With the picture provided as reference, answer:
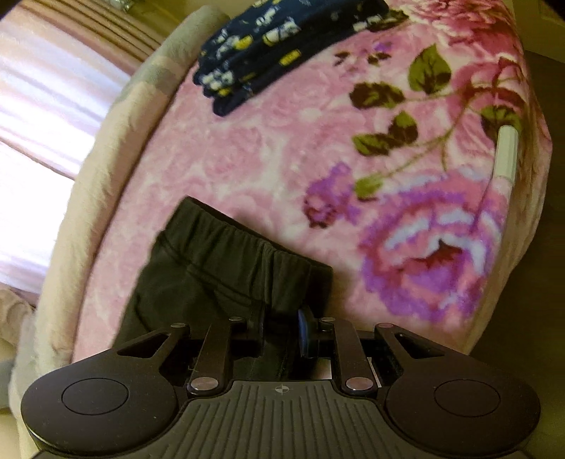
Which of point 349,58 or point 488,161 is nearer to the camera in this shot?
point 488,161

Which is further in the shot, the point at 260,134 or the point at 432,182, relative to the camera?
the point at 260,134

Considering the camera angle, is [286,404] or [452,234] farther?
[452,234]

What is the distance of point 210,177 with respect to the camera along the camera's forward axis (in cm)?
33.4

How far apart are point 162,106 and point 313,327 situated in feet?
2.466

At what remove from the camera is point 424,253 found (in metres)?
0.147

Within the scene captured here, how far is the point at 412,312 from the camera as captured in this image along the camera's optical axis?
14.0 cm

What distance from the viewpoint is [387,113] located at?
0.194 m

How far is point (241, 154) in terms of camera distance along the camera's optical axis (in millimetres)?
306

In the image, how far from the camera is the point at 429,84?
0.174 metres

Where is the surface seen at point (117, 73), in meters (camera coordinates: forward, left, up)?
(1.251, 1.120, 1.168)

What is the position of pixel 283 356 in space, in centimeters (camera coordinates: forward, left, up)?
(13.8, -0.2, -6.3)

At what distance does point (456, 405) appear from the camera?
41 millimetres

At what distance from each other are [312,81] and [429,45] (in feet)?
0.487

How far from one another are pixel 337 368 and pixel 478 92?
23.4 centimetres

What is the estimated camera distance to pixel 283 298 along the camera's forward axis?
0.142 metres

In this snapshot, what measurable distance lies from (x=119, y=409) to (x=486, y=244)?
0.600 feet

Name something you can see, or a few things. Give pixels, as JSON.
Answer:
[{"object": "elastic waistband", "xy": [244, 236]}]
